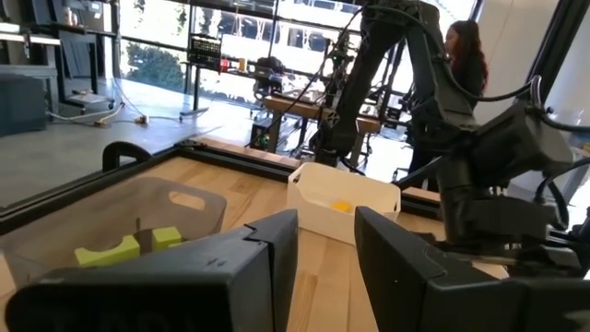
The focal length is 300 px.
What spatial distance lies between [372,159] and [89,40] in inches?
140.27

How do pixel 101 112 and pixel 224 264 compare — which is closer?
pixel 224 264

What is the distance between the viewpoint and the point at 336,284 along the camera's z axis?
409mm

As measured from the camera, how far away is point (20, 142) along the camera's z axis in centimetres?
247.5

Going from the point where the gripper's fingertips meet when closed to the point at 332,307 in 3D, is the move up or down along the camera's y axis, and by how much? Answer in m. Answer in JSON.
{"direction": "down", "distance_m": 0.153}

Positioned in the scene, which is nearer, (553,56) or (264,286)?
(264,286)

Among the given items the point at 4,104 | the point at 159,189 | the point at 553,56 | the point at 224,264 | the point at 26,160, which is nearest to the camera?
the point at 224,264

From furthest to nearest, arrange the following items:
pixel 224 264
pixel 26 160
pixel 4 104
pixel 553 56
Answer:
pixel 4 104 → pixel 26 160 → pixel 553 56 → pixel 224 264

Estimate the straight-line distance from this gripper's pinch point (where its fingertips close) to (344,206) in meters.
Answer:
0.510

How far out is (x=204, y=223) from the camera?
408 millimetres

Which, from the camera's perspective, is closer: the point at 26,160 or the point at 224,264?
the point at 224,264

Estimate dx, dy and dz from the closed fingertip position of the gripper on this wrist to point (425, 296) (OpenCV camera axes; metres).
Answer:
(0.015, 0.006, -0.052)

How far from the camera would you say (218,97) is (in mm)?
4182

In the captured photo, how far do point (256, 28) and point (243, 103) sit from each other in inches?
38.90

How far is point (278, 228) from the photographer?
8.3cm

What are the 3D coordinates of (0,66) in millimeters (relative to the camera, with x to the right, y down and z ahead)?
(-2599, -889, 2588)

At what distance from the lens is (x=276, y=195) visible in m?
0.630

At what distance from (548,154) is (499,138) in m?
0.049

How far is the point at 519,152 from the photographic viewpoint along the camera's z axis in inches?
11.88

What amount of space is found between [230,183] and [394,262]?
1.968ft

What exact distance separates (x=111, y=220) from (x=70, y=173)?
2.279m

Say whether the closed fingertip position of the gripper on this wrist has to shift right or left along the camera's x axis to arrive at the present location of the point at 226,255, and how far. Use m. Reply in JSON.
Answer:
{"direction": "left", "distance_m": 0.024}

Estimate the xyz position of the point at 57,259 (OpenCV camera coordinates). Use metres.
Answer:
(-0.259, 0.098, 0.317)

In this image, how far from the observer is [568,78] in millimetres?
3204

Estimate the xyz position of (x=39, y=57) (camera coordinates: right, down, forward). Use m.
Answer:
(-2.574, -1.104, 2.934)

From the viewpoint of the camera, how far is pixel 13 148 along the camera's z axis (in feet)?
7.756

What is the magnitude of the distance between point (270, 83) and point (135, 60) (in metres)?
1.992
